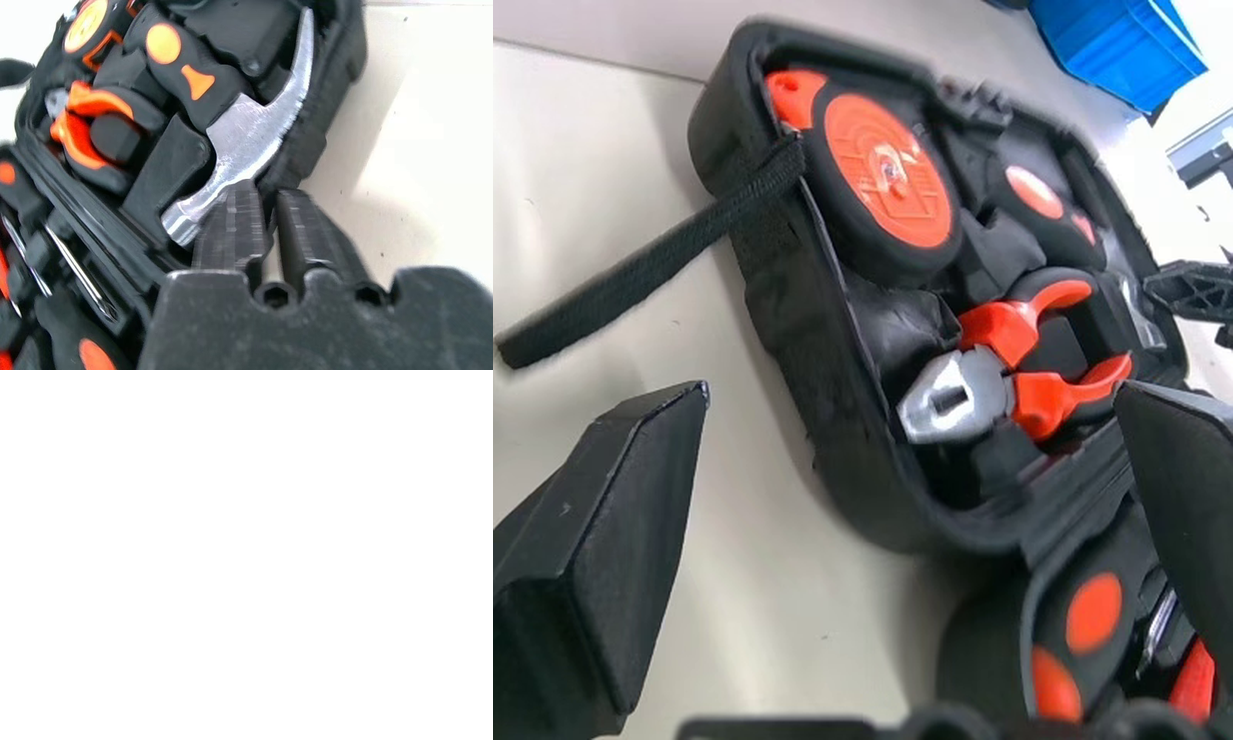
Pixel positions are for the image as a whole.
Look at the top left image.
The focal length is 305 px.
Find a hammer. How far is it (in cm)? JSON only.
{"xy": [247, 146], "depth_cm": 10.3}
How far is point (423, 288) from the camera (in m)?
0.050
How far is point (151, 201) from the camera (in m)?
0.127
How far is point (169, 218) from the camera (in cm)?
11.7
